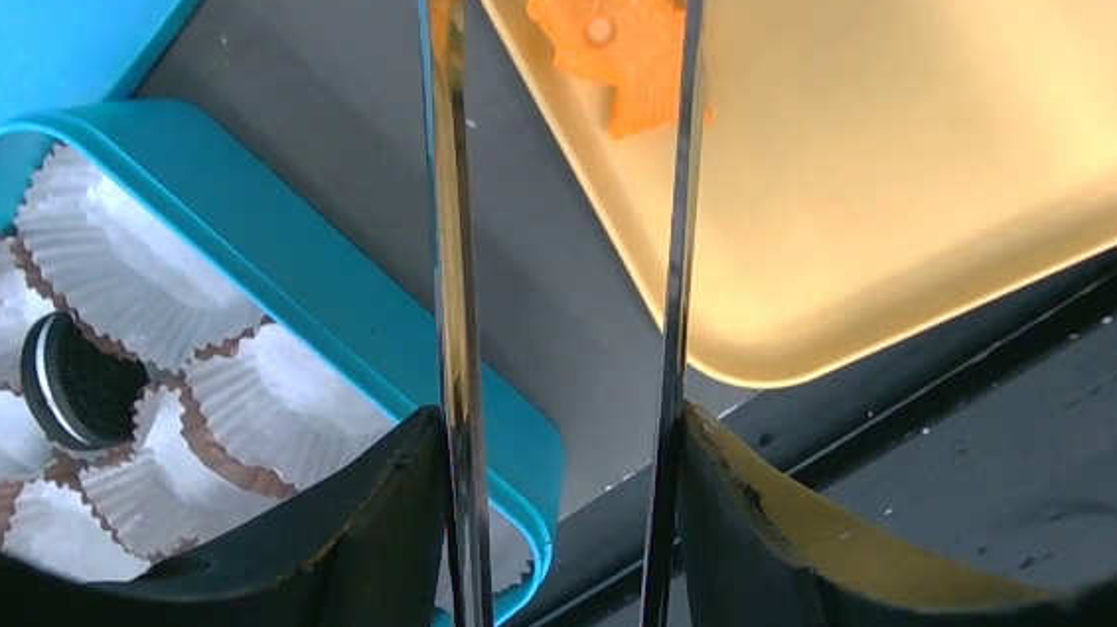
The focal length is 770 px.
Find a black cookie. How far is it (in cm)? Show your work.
Pixel: (81, 391)
Opposite edges: (22, 352), (130, 425)
Span in the image = √((130 - 22)² + (425 - 352)²) = 130 px
True span ≈ 3.7 cm
Distance = focal length · true span / span in the image = 770 · 3.7 / 130 = 21.9 cm
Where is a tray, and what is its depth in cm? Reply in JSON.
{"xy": [942, 32], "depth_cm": 20.5}
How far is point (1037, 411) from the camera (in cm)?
23.7
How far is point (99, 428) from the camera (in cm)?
23.2
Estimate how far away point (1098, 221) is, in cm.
21.2
